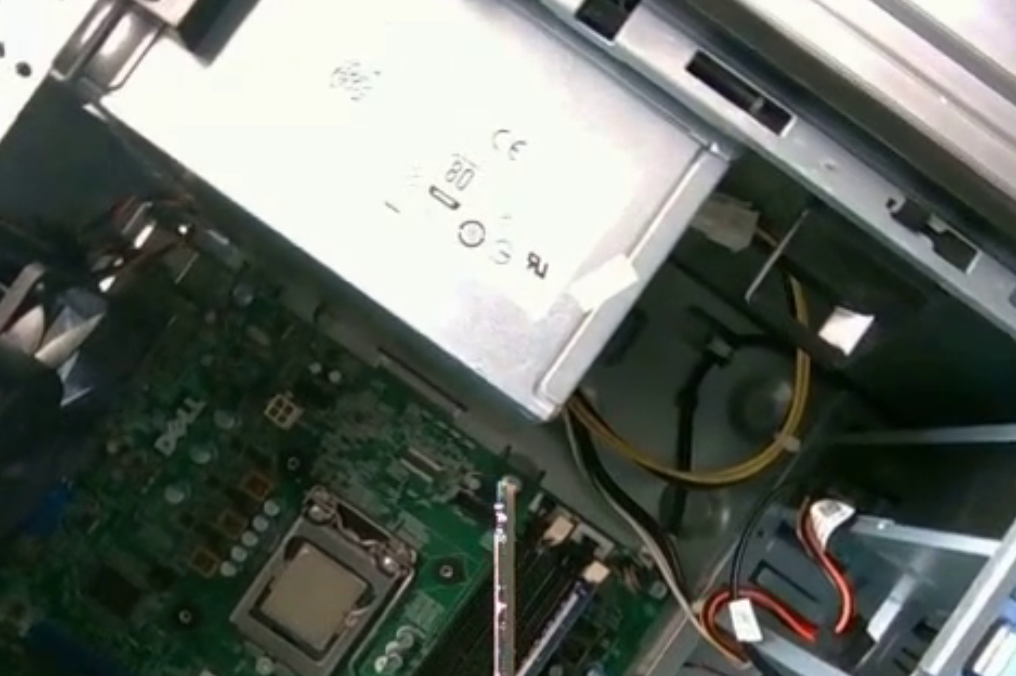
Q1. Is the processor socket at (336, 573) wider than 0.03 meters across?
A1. Yes

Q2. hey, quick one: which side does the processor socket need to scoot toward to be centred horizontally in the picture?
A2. Right

